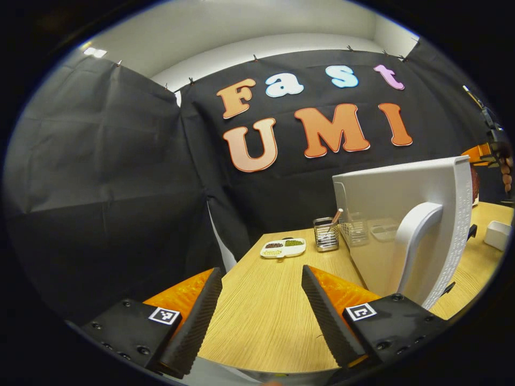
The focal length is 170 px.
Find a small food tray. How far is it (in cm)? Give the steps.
Location: (276, 250)
Edges: (260, 251), (306, 245)
Size in pixels = √((306 - 260)² + (251 - 245)²) = 46 px
Actual size ≈ 16.5 cm
Depth = focal length · actual size / size in pixels = 170 · 16.5 / 46 = 61.0 cm
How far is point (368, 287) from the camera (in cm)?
21.0
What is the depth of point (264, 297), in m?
0.302
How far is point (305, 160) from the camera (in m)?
0.848
